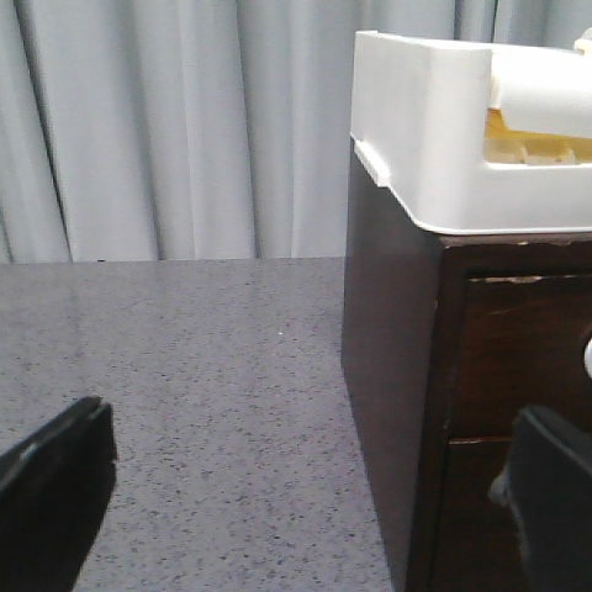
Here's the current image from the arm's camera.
Q1. What horizontal-and-vertical displacement aligns the gripper with the white tray at pixel [511, 136]?
A1. 0.080 meters to the right, then 0.037 meters up

Q2. Could you tell me how far to the left or right the drawer fronts at pixel [523, 358] is from the fingers?
A2. 0.092 meters to the right

Q3. How far is the drawer fronts at pixel [523, 358] in front of your fingers, counting only the gripper's forward direction?
A3. Approx. 0.134 meters

Q4. how far do I still have to push forward to be even with the white tray at pixel [511, 136]
A4. Approx. 0.147 meters

